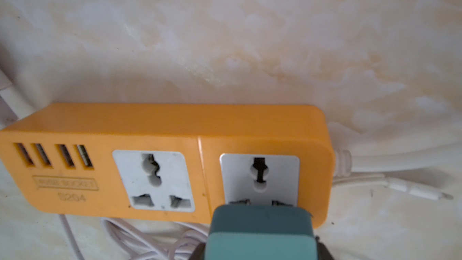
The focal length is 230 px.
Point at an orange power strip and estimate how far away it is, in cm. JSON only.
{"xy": [167, 160], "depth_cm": 9.8}
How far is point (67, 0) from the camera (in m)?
0.101
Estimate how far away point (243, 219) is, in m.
0.087
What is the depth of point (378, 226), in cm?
14.3
